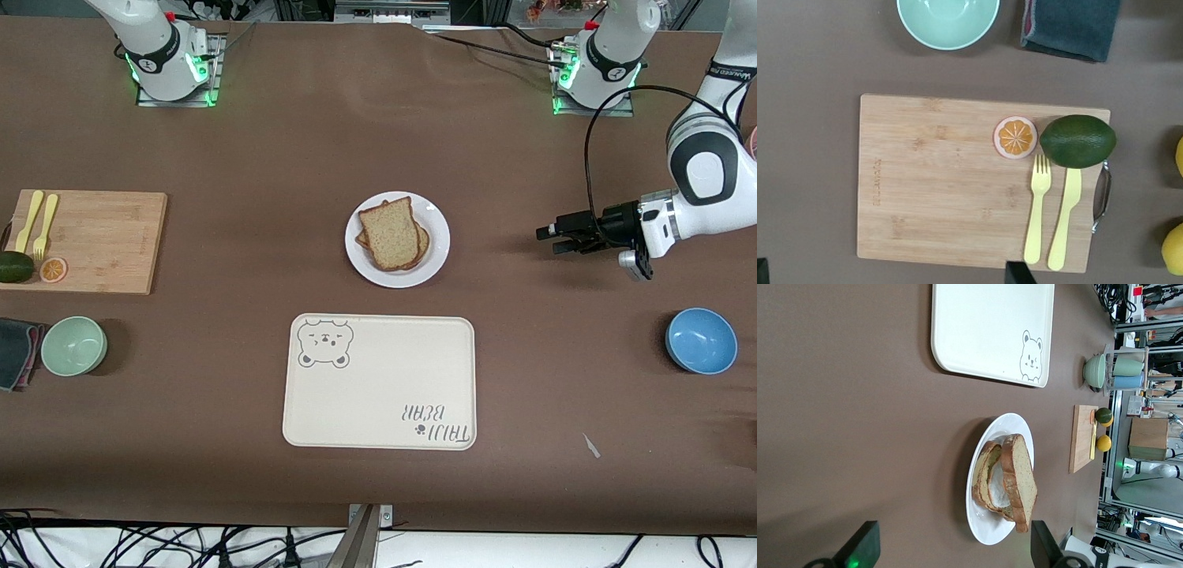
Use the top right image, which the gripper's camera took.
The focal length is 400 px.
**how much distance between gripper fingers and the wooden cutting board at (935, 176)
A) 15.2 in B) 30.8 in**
A

